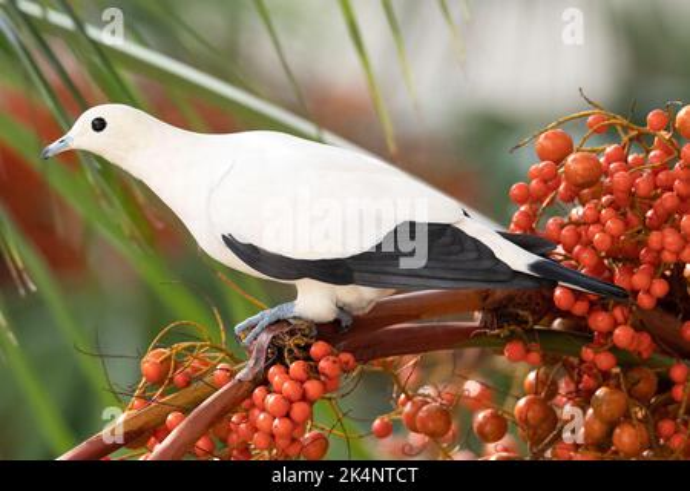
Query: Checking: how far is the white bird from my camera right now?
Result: About 107.2 cm.
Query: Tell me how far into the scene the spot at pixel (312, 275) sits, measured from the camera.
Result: About 107.5 cm.
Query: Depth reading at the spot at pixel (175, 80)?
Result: About 126.3 cm.
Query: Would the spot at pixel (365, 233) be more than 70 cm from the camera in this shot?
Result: Yes.
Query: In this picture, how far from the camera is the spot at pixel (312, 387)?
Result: About 101.5 cm.
